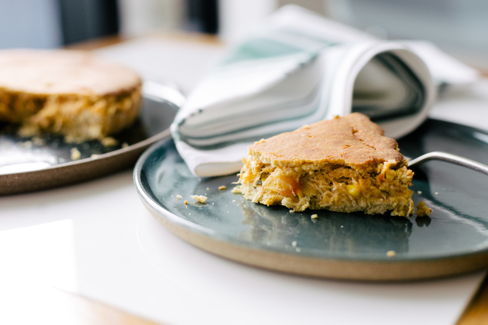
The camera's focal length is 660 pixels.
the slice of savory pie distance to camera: 36.9 cm
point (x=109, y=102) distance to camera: 49.0 cm
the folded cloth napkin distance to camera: 49.0 cm
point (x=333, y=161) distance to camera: 36.5 cm
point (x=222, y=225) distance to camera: 35.3 cm
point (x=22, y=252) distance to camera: 34.8 cm
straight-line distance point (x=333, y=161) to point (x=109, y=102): 20.0 cm
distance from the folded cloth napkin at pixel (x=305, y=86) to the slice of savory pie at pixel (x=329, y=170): 13.6 cm
